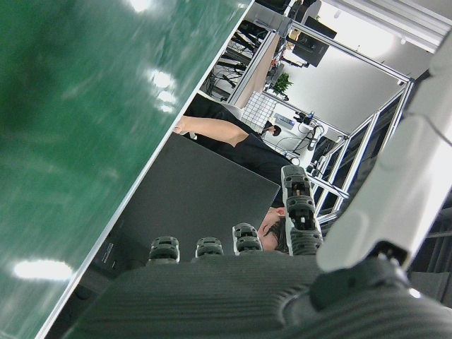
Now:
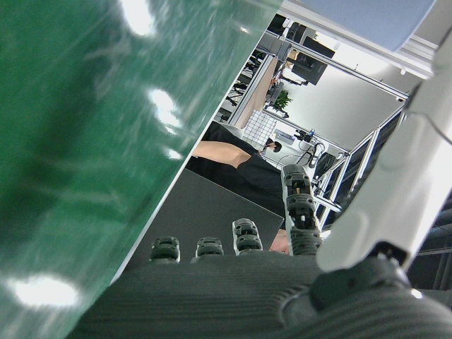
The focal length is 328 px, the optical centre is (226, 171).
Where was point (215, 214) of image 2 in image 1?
[211, 181]
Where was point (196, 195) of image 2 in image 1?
[192, 162]
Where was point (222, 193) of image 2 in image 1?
[217, 160]
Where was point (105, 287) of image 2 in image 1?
[97, 227]
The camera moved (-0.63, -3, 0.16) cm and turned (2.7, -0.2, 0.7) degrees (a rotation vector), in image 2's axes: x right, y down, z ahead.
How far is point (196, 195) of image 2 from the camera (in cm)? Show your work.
Same point in image 1: (192, 162)
Lens distortion: small
Corrected for the turn = (192, 162) rotated by (-2.7, 0.2, -0.7) degrees = (193, 178)
Disparity in y = 178 - 195 = -17 px
Pixels from centre = 178 - 171 = 7 px
Depth = (focal length × move down - pixels from centre × move ahead) / disparity = (328 × (-3) - 7 × 0.16) / (-17) = (-984 - 1.12) / (-17) = -985.12 / (-17) = 57.9 cm
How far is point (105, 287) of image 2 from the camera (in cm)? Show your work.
Same point in image 1: (97, 227)
Lens distortion: small
Corrected for the turn = (97, 227) rotated by (-2.7, 0.2, -0.7) degrees = (98, 245)
Disparity in y = 245 - 287 = -42 px
Pixels from centre = 245 - 171 = 74 px
Depth = (focal length × move down - pixels from centre × move ahead) / disparity = (328 × (-3) - 74 × 0.16) / (-42) = (-984 - 11.84) / (-42) = -995.84 / (-42) = 23.7 cm
